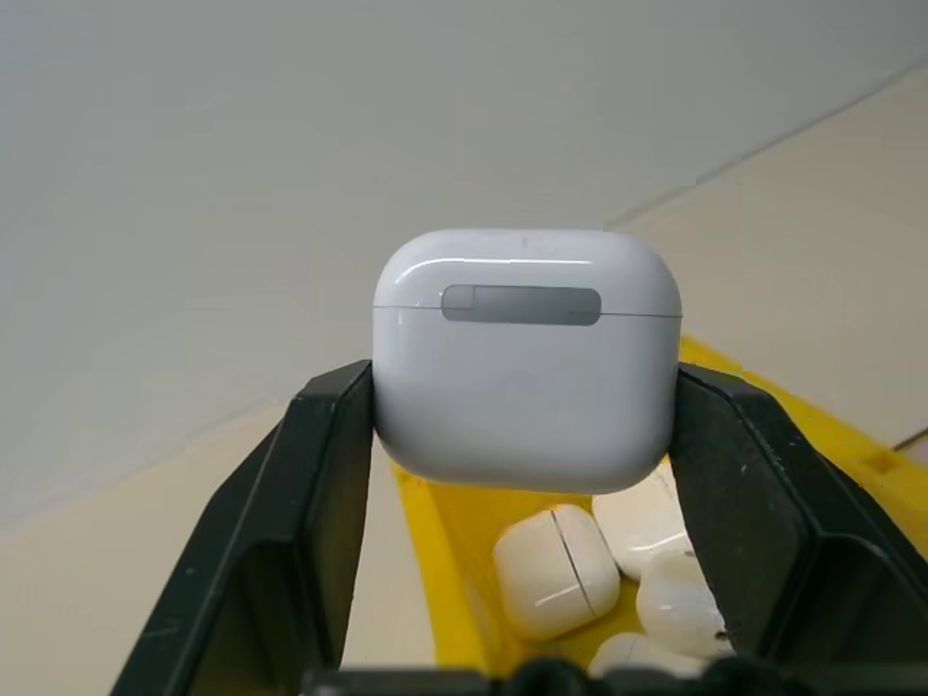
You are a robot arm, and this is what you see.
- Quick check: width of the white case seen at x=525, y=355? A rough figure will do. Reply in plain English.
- The real-world width of the white case seen at x=525, y=355 is close to 0.05 m.
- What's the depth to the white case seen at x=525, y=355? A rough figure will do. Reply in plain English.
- The white case seen at x=525, y=355 appears at a camera distance of 0.09 m.
